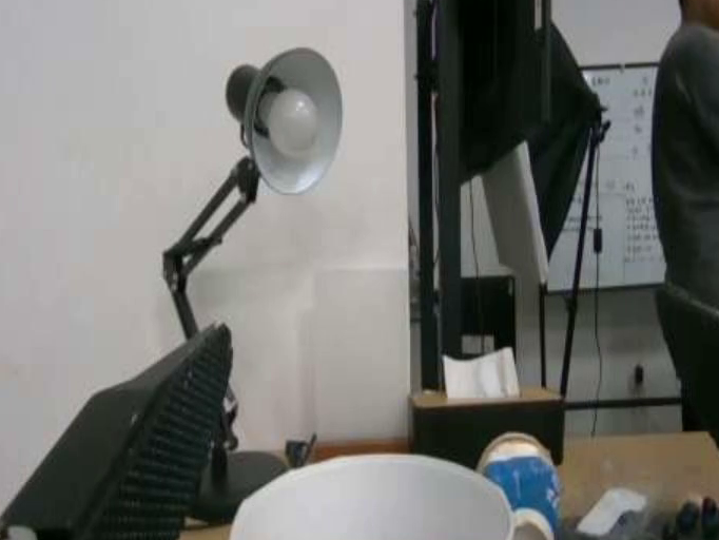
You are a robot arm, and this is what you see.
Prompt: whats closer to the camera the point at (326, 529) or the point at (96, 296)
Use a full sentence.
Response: Looking at the point at (326, 529) and the point at (96, 296), what sits nearer the lens is the point at (326, 529).

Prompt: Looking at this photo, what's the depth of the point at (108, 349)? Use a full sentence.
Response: The estimated depth of the point at (108, 349) from the camera is 86.4 centimetres.

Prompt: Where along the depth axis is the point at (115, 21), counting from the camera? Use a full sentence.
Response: Judging by eye, the point at (115, 21) is 83.9 centimetres from the camera.

